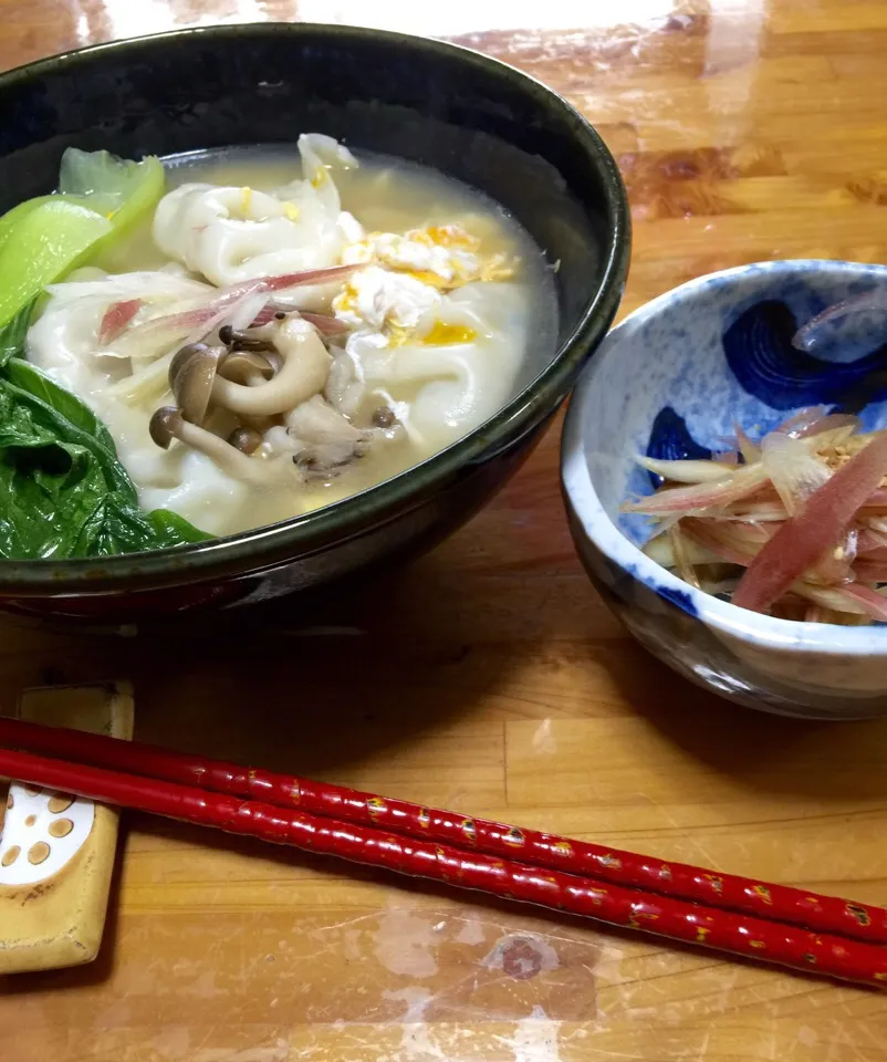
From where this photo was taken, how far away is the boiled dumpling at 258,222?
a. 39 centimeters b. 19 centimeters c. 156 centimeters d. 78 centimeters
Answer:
a
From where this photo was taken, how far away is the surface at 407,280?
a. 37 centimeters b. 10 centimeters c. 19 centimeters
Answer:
a
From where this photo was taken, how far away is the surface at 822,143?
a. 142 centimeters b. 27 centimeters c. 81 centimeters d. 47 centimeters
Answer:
d
